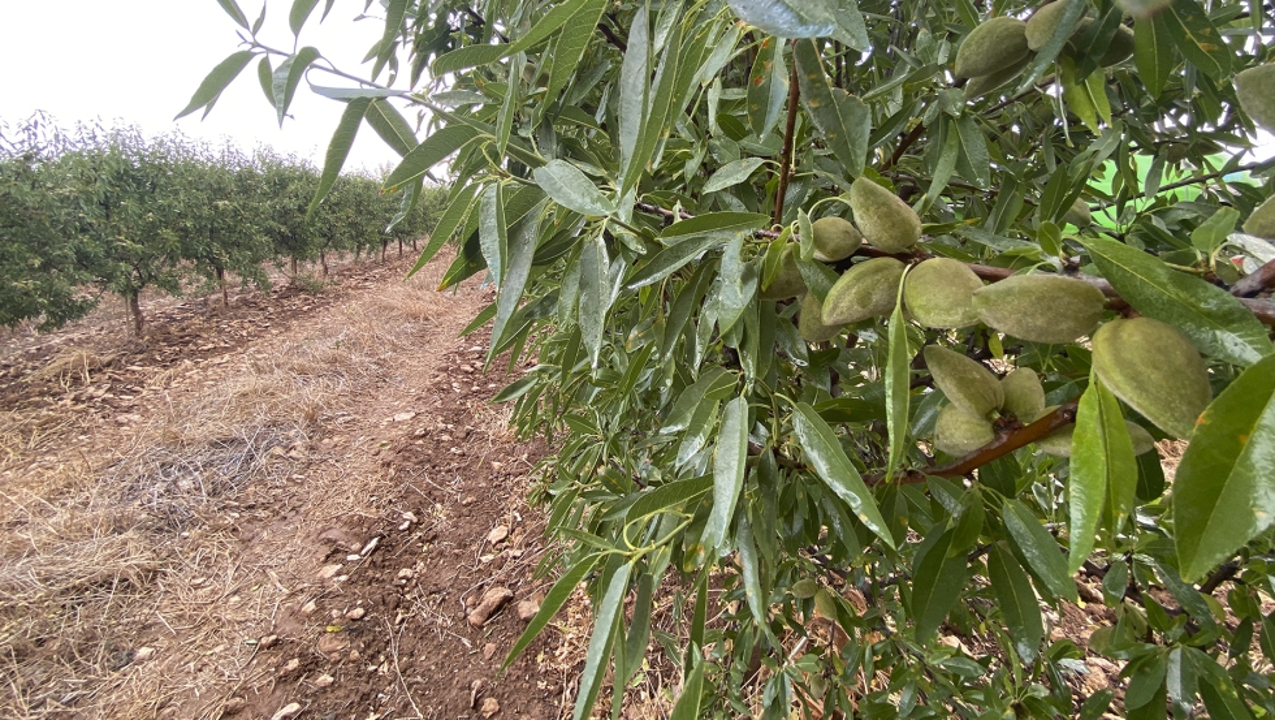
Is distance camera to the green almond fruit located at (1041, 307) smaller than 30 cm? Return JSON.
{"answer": true}

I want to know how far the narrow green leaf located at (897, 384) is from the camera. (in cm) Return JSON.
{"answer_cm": 19.1}

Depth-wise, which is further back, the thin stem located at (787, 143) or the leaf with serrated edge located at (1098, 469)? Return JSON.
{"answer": "thin stem"}

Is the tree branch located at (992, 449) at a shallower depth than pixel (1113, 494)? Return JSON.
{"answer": false}

